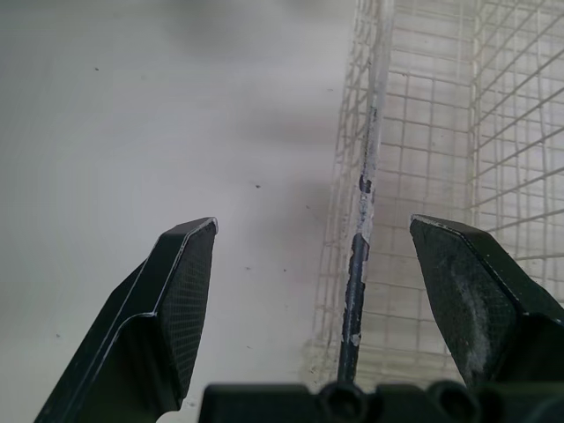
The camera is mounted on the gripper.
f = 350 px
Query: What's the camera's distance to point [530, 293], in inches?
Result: 2.4 in
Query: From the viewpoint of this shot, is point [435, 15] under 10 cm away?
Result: No
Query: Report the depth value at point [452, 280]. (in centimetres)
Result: 7.9 cm
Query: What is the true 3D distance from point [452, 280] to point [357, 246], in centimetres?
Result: 2.4 cm
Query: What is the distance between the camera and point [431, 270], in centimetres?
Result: 8.9 cm
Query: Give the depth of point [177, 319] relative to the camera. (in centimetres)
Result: 6.8 cm
